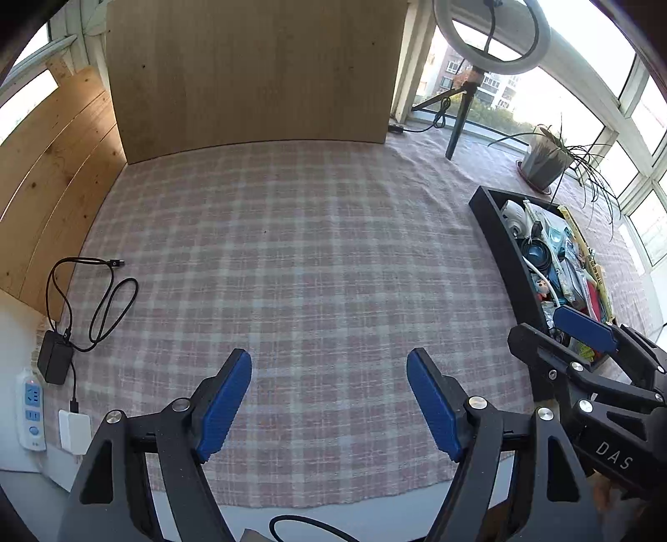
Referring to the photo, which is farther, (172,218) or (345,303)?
(172,218)

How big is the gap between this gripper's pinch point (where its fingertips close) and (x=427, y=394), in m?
0.06

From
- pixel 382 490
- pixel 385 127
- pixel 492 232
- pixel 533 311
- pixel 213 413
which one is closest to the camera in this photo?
pixel 213 413

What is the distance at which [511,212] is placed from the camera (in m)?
0.35

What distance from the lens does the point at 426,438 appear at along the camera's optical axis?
216 millimetres

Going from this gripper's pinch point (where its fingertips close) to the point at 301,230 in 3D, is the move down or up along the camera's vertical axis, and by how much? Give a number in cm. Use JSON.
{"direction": "up", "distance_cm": 10.2}

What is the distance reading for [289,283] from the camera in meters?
0.31

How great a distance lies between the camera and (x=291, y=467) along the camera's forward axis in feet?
0.68

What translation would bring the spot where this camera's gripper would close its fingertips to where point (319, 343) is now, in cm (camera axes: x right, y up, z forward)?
(-0.9, -3.3, 14.0)

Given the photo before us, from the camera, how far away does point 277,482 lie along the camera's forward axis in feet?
0.65

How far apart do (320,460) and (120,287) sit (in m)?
0.36

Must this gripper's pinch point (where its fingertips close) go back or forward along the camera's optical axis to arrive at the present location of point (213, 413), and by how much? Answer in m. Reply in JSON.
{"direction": "back", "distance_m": 0.062}

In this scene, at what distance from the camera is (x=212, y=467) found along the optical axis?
0.665 feet

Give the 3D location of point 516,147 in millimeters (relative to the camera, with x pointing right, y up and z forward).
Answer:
(547, 384, 531)

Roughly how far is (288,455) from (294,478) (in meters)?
0.03

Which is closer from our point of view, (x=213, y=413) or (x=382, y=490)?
(x=213, y=413)

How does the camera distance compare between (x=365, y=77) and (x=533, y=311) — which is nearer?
(x=533, y=311)

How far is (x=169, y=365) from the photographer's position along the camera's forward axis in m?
0.26

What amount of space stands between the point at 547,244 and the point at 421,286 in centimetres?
25.1

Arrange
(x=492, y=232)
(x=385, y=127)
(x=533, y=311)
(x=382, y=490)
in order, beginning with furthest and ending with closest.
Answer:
(x=385, y=127), (x=492, y=232), (x=533, y=311), (x=382, y=490)

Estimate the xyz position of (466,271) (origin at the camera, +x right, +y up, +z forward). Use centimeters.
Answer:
(18.9, 1.1, 31.9)

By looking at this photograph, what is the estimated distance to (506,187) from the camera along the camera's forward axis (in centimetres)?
43.3

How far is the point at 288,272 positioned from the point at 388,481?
26.6 cm

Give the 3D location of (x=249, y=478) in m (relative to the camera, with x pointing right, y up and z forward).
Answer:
(-0.081, -0.204, 0.199)

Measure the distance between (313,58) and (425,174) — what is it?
28.1 centimetres

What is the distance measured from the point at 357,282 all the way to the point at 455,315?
129mm

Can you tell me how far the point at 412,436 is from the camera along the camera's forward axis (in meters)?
0.22
